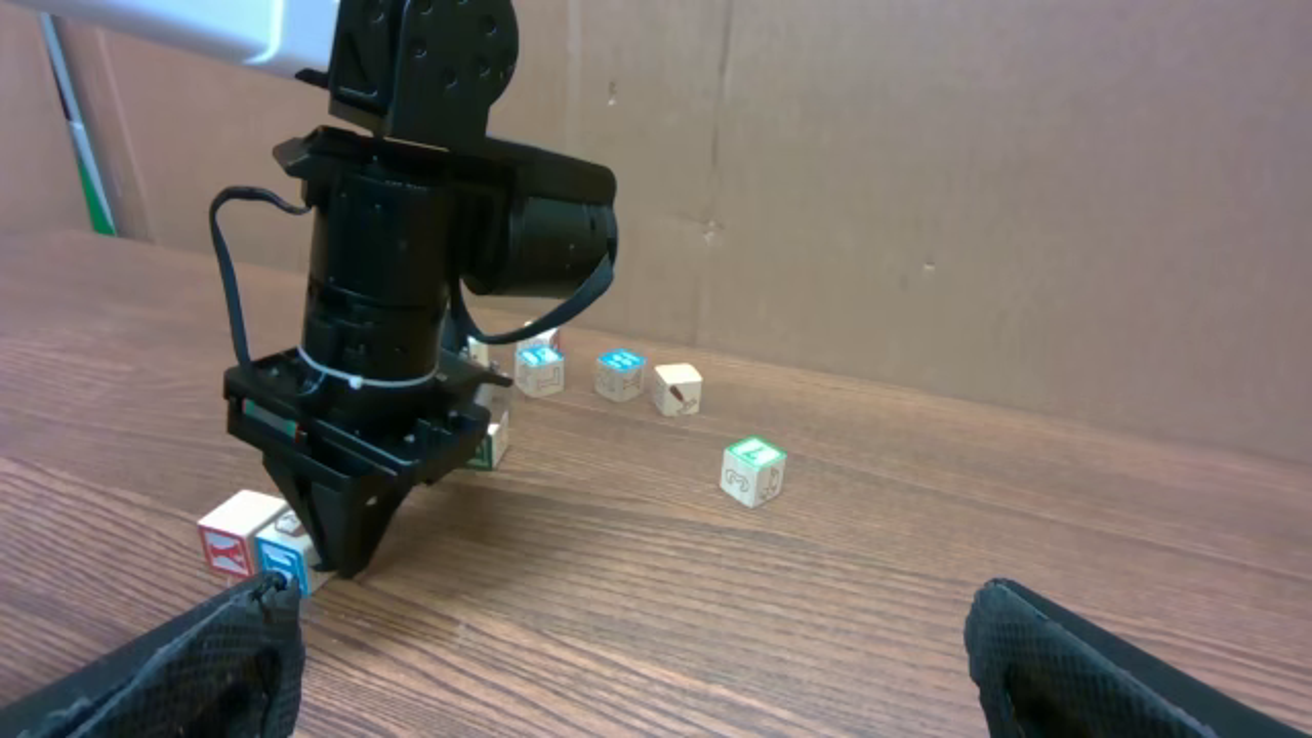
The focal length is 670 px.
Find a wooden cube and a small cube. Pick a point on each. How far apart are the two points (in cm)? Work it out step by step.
Wooden cube: at (622, 367), depth ≈ 53.1 cm
Small cube: at (753, 460), depth ≈ 41.9 cm
Offset in the image plane ≈ 10.5 cm
Depth offset = 53.1 − 41.9 = 11.2 cm
Straight-line distance = √(offset in the image plane² + depth offset²) = √(10.5² + 11.2²) = 15.4 cm
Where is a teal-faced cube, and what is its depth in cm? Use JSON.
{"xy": [540, 361], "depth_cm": 53.1}
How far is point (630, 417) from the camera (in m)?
0.521
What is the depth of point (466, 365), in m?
0.349
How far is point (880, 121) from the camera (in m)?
0.530
